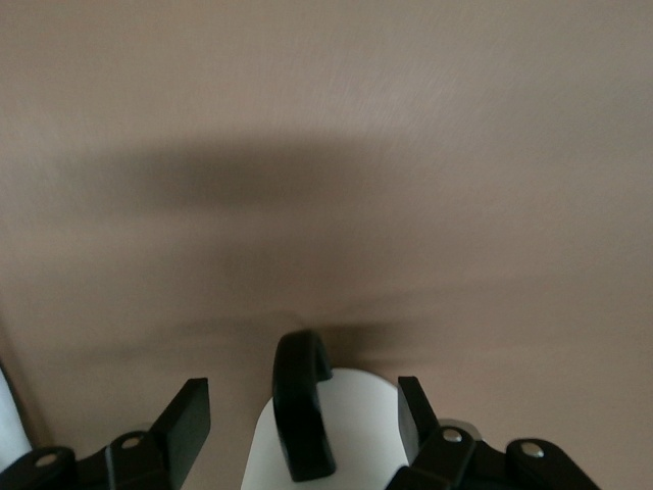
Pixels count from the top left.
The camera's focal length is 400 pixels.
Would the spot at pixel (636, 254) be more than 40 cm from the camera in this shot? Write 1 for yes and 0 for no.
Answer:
0
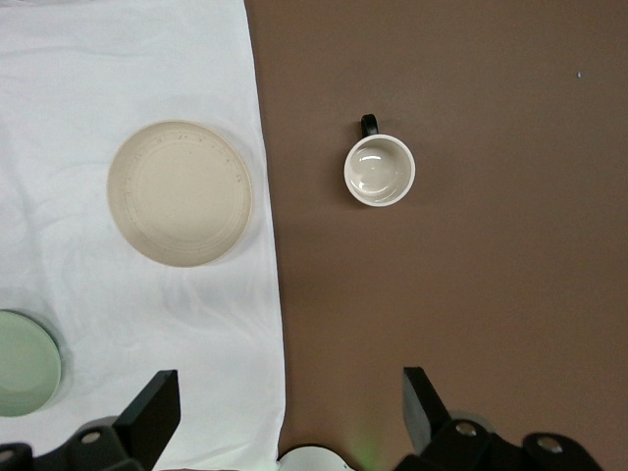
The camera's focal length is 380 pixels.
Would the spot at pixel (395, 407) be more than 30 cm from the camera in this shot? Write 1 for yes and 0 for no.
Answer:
1
